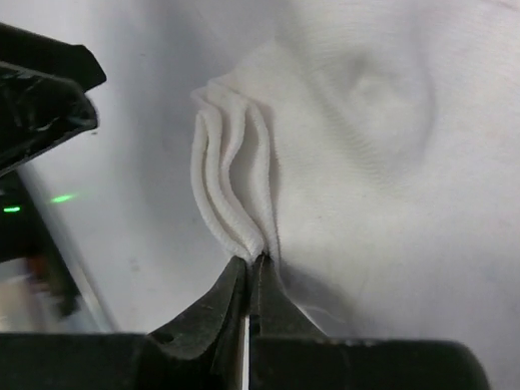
Query: What's the straight-line gap from fingertip to the plain white fabric sock in cm? Reply in plain English.
Result: Approximately 7.2 cm.
